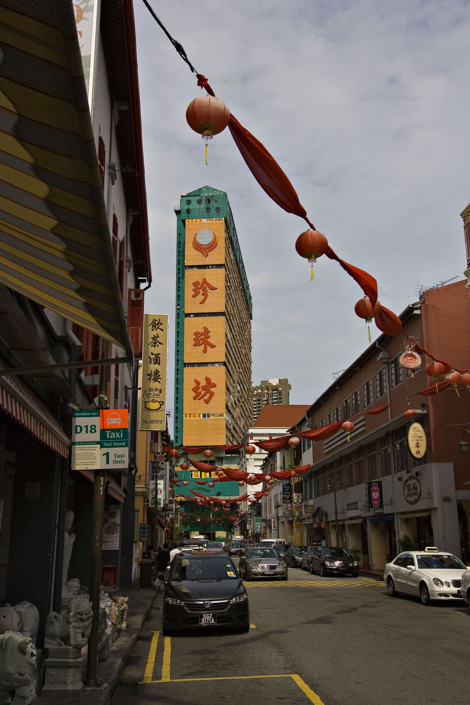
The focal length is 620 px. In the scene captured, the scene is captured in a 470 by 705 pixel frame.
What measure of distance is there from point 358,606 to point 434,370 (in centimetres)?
725

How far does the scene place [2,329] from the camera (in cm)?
699

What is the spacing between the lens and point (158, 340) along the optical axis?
25594mm

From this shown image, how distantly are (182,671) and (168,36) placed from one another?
28.0 ft

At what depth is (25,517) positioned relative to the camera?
29.4 ft

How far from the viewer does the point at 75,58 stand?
267cm

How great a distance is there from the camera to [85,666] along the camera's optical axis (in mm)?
8398

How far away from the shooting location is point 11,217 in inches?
156

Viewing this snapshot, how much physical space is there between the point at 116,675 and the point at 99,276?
21.8 ft

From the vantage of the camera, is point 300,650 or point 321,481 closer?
point 300,650

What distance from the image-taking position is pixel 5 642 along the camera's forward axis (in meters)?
5.81

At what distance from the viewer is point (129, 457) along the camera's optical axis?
25.8m

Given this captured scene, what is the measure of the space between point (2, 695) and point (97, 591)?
2.30 m

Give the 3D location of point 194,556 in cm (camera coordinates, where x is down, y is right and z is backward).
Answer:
(476, -96, -1454)

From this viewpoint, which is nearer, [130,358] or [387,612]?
[130,358]

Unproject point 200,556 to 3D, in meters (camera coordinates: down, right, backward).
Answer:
(4.78, -0.80, -14.61)

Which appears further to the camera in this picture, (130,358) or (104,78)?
(104,78)

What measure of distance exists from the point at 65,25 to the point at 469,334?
29742 millimetres

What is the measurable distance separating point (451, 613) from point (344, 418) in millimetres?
30045

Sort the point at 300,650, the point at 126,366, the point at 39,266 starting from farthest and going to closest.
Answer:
1. the point at 126,366
2. the point at 300,650
3. the point at 39,266

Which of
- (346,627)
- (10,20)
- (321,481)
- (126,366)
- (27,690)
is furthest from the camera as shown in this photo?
(321,481)

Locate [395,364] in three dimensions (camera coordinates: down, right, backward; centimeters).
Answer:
(68, 897, -3475)

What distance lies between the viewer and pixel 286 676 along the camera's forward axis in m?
8.70
